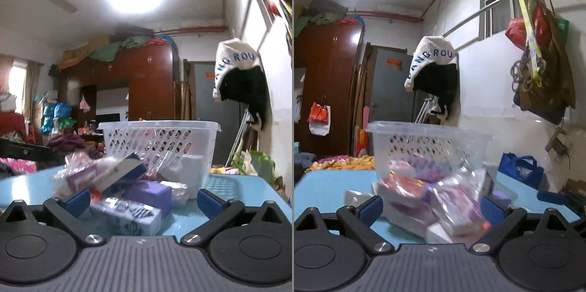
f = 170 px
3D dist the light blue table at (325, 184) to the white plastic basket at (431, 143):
24.5 centimetres.
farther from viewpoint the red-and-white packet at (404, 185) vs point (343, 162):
Point (343, 162).
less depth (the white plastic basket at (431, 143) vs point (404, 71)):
The white plastic basket at (431, 143).
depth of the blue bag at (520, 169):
76.2 centimetres.
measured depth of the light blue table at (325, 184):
28.9 centimetres.
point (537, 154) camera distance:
76.8 centimetres.
